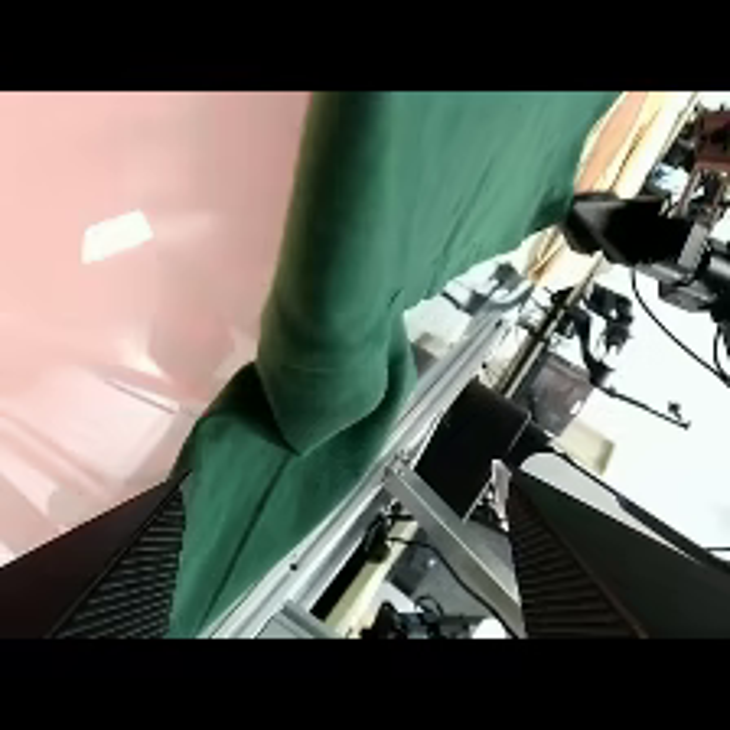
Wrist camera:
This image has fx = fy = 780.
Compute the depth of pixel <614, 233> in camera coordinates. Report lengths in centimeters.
64.8 centimeters
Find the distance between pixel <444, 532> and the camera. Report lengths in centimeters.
58.7 centimeters
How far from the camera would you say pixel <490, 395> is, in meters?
0.779 meters
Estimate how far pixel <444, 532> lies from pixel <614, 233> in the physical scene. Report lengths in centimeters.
28.6 centimeters
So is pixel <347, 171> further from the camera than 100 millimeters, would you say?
yes
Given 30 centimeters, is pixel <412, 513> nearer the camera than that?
no
